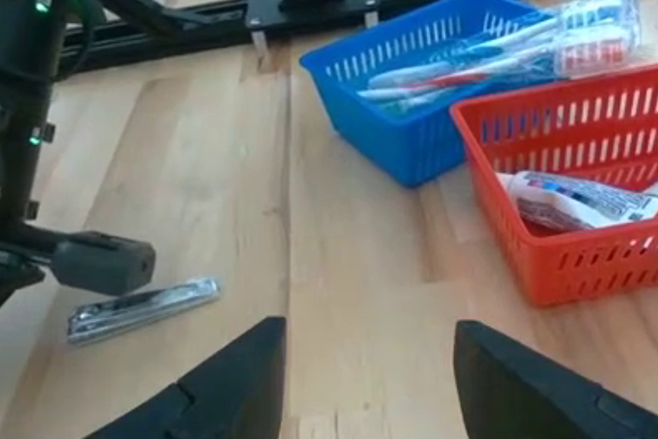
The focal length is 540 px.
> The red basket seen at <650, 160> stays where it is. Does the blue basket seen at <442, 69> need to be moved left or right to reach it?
Right.
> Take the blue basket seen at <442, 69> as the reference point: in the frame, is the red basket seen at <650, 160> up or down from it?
Down.
